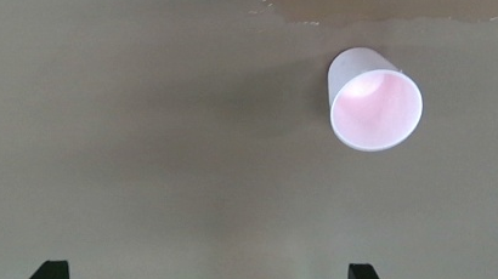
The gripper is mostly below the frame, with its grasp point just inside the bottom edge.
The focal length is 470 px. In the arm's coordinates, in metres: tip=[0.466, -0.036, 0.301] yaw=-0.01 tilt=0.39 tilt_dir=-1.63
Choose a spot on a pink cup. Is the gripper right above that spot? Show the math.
Pink cup: at (375, 102)
Where the gripper would land: (233, 10)
Offset right in the picture ≈ 0.135 m
Offset up in the picture ≈ -0.084 m
Picture right, in the arm's axes = (cos(yaw), sin(yaw)) = (cos(-0.01), sin(-0.01)) = (1.000, -0.010)
Picture up, in the arm's axes = (-sin(yaw), cos(yaw)) = (0.010, 1.000)
Move = offset right × picture right + offset up × picture up = 0.135 × (1.000, -0.010) + (-0.084) × (0.010, 1.000) = (0.134, -0.085) m
Goal = tip + move = (0.466, -0.036) + (0.134, -0.085) = (0.600, -0.121) m
Distance to move = √(0.134² + (-0.085)²) = 0.159 m
Lined up (within 0.02 m)? 0.159 ≥ 0.02, so no
